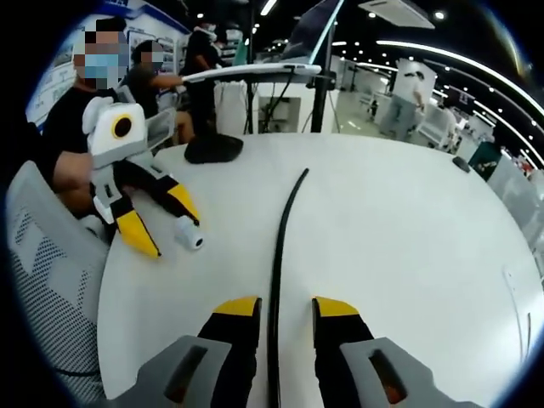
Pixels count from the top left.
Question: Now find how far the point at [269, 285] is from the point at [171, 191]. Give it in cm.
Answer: 13.2

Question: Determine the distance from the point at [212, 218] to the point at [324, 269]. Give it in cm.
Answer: 12.1

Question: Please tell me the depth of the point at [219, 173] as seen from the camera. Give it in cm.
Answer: 23.7

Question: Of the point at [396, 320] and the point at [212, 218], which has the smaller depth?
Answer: point at [396, 320]

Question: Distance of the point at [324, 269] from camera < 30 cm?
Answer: yes

